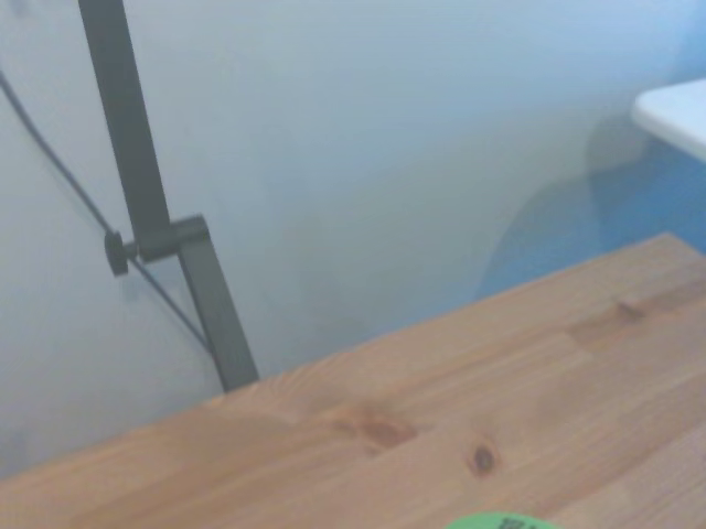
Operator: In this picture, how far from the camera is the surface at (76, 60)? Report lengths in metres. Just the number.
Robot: 0.570
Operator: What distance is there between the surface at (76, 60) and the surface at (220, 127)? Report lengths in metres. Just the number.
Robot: 0.144
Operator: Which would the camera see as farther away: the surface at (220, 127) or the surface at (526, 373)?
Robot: surface at (220, 127)
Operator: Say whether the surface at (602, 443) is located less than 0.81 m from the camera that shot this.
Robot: yes
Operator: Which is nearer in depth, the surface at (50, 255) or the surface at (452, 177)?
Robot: surface at (50, 255)
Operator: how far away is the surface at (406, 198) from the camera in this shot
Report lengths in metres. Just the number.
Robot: 0.858
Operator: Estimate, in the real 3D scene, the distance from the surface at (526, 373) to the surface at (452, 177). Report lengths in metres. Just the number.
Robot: 0.454
